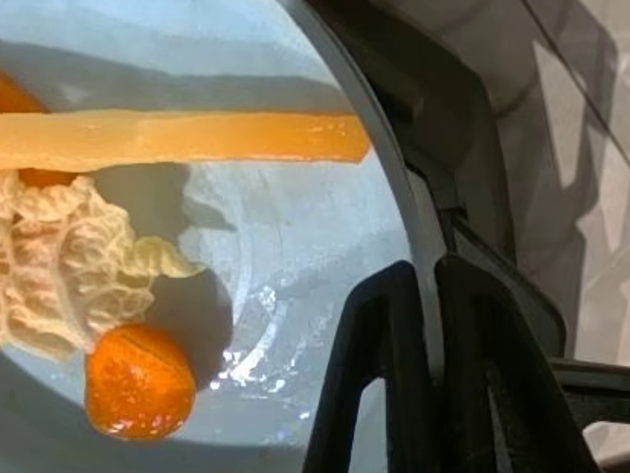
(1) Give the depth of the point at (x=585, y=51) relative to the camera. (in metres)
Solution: about 0.714 m
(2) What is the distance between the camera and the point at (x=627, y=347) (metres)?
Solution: about 0.883 m
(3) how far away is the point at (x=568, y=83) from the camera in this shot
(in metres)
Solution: about 0.734 m
